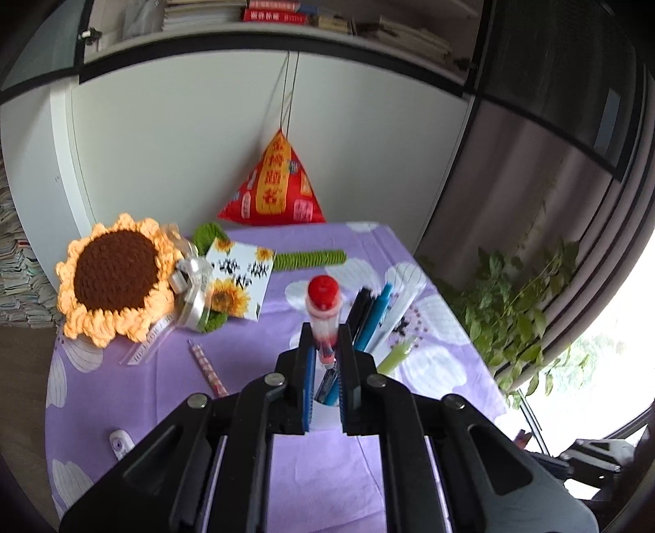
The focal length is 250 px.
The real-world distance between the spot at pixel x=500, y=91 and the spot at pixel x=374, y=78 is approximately 38.2 cm.
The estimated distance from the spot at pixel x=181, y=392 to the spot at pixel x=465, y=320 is 52.3 cm.
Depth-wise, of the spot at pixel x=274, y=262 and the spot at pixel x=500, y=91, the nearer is the spot at pixel x=274, y=262.
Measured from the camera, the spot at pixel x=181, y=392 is 20.0 cm away.
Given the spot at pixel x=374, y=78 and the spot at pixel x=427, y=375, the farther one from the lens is the spot at pixel x=374, y=78.
